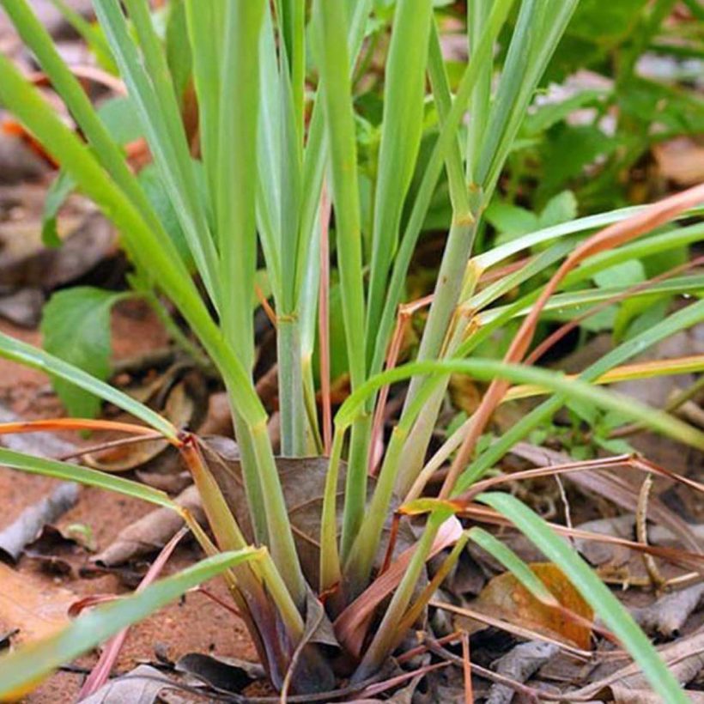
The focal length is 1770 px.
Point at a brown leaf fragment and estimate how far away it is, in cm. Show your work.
Location: (536, 609)
Edge pixels: (484, 588), (591, 620)
Size in pixels = √((591 − 484)² + (620 − 588)²) = 112 px
Actual size ≈ 5.8 cm
Distance from the camera = focal length × actual size ÷ size in pixels = 1770 × 5.8 ÷ 112 = 91.7 cm
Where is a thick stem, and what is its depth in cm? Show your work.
Location: (278, 517)
Edge pixels: (256, 426), (300, 609)
Size in pixels = √((300 − 256)² + (609 − 426)²) = 188 px
Actual size ≈ 8.6 cm
Distance from the camera = focal length × actual size ÷ size in pixels = 1770 × 8.6 ÷ 188 = 81.0 cm
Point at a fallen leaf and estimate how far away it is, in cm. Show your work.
Location: (173, 411)
Edge pixels: (111, 472), (202, 377)
Size in pixels = √((202 − 111)² + (472 − 377)²) = 132 px
Actual size ≈ 8.5 cm
Distance from the camera = focal length × actual size ÷ size in pixels = 1770 × 8.5 ÷ 132 = 114.0 cm
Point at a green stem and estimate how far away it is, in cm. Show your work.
Location: (398, 603)
Edge pixels: (362, 680), (443, 512)
Size in pixels = √((443 − 362)² + (680 − 512)²) = 187 px
Actual size ≈ 8.6 cm
Distance from the camera = focal length × actual size ÷ size in pixels = 1770 × 8.6 ÷ 187 = 81.4 cm
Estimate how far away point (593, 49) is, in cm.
122.6
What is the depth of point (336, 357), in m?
1.07
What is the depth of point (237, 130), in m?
0.71
